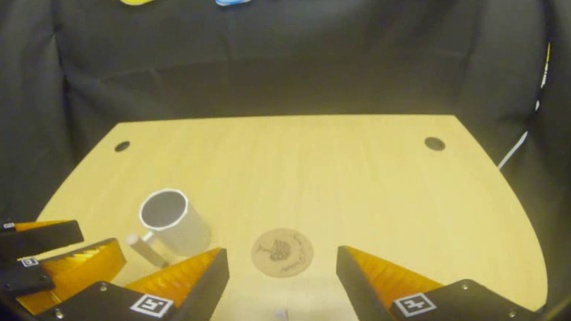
The camera depth at the point at (208, 227) is 14.3in.
The camera depth at the point at (442, 180) is 14.6in.
The camera depth at the point at (344, 188) is 15.8in.
The camera depth at the point at (301, 51) is 21.6in.
The camera depth at the point at (377, 3) is 16.3in.
